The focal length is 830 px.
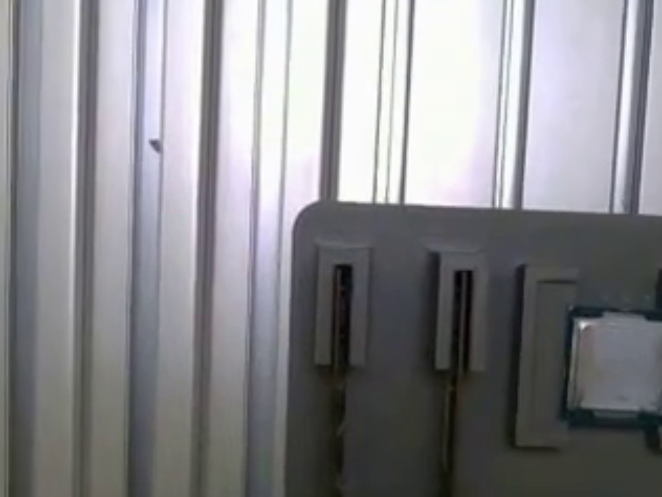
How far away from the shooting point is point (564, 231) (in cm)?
26.5

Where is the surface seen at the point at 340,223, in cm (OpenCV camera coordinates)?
(0.3, -0.8, 26.5)

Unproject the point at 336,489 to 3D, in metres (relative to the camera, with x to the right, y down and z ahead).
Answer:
(0.002, 0.079, 0.265)

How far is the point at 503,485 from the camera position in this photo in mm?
266

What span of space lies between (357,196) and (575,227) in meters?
0.071

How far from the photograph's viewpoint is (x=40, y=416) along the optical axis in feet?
0.903

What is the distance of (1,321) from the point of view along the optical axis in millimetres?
275

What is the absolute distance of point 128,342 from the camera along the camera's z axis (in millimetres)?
276

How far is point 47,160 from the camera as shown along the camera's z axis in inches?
10.85

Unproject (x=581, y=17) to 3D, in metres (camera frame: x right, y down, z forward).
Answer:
(0.082, -0.075, 0.274)

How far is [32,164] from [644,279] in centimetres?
20.2

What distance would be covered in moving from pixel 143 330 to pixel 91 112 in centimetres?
7.3

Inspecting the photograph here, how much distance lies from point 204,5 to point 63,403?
0.454 feet

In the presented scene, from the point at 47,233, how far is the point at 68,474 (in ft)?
0.265

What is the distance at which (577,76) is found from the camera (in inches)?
10.80

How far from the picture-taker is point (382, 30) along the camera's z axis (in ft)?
0.902

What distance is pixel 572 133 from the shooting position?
0.274 m

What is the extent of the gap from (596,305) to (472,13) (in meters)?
0.102
